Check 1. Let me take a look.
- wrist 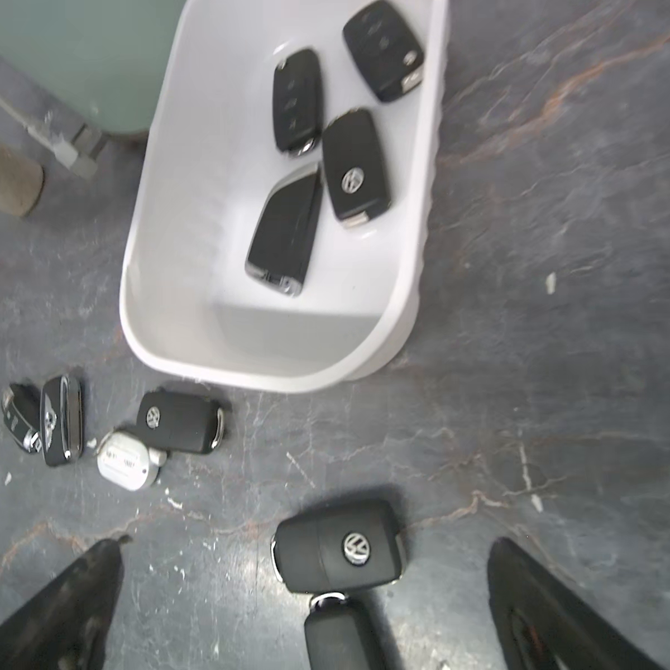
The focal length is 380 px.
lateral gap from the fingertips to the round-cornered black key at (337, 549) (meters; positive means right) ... +0.014
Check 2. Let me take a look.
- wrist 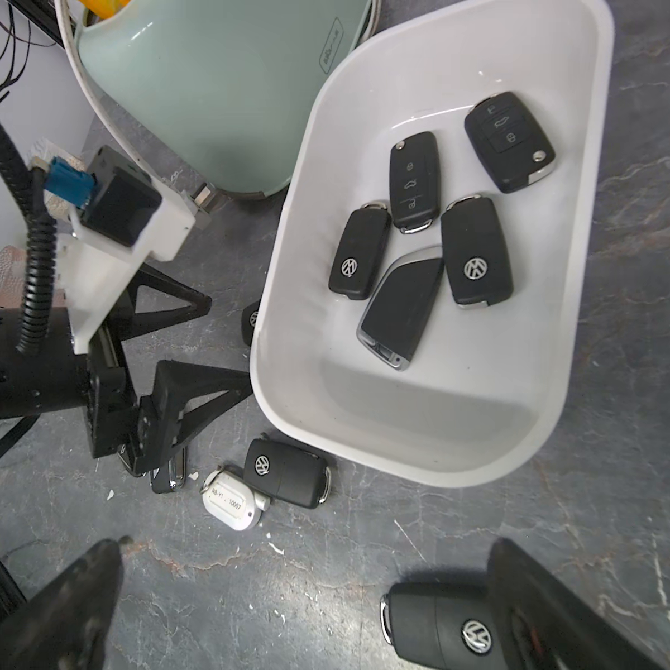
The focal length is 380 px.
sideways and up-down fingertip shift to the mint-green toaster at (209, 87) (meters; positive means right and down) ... (-0.066, -0.113)
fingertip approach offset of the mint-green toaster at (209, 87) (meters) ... 0.227
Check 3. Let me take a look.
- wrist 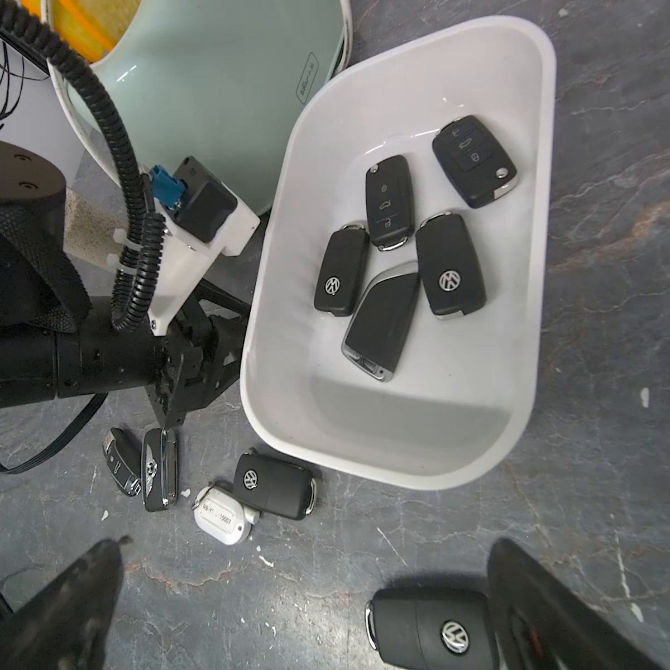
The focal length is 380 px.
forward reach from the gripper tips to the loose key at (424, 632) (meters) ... 0.047
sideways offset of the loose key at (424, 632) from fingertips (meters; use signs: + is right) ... +0.061
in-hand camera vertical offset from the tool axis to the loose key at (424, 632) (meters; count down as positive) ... +0.127
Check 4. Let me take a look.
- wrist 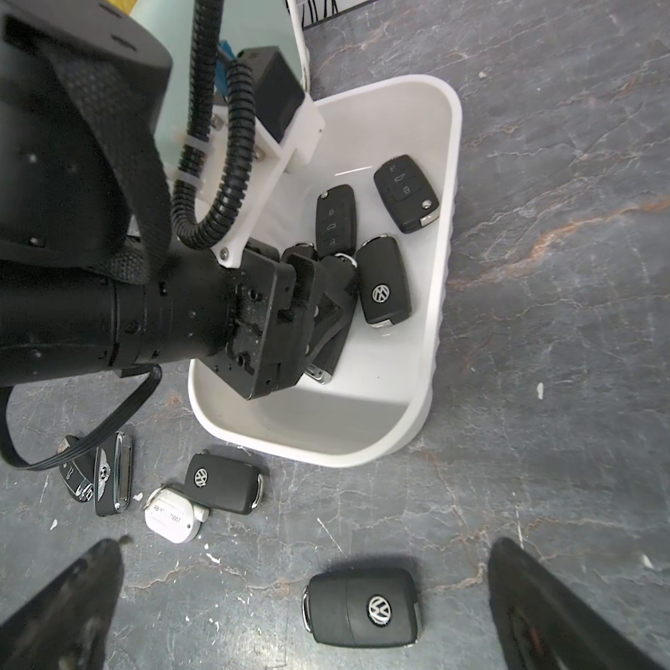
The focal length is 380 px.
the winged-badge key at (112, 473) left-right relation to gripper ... left
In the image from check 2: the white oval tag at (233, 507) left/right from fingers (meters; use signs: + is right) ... -0.054
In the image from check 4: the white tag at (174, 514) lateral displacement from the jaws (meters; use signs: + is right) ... -0.103
